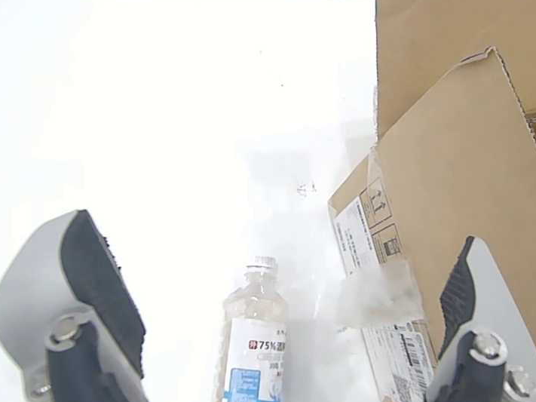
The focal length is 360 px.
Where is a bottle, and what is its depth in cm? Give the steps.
Position in the image: (255, 311)
Edges: (220, 351), (283, 357)
Apparent size = √((283 - 220)² + (357 - 351)²) = 63 px
Real size ≈ 6.2 cm
Depth = focal length · real size / apparent size = 360 · 6.2 / 63 = 35.4 cm
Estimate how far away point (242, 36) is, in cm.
47.7
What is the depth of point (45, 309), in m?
0.09
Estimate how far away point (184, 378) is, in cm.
38.7
